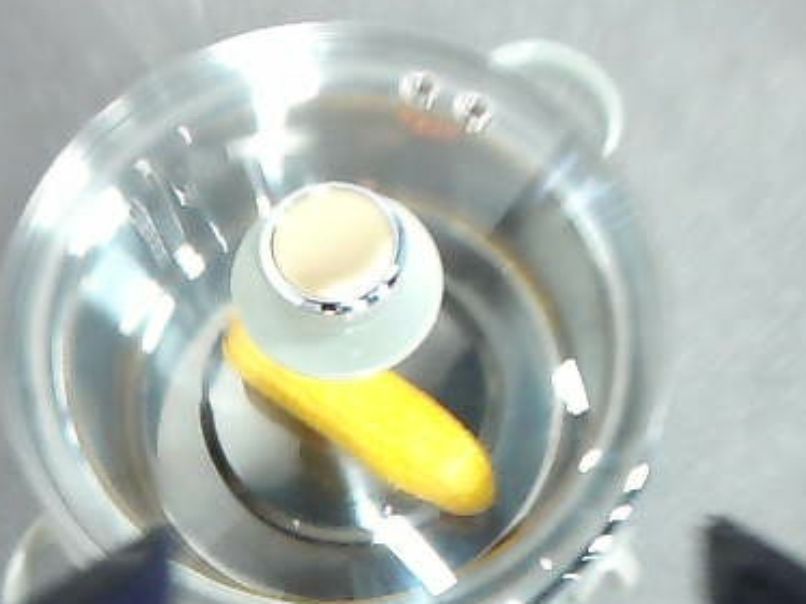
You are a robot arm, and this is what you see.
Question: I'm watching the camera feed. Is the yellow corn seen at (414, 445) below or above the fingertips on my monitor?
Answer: above

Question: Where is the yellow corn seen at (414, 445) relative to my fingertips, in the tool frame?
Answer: left 1.0 centimetres, down 10.0 centimetres and forward 24.1 centimetres

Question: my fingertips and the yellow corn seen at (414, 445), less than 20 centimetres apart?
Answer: no

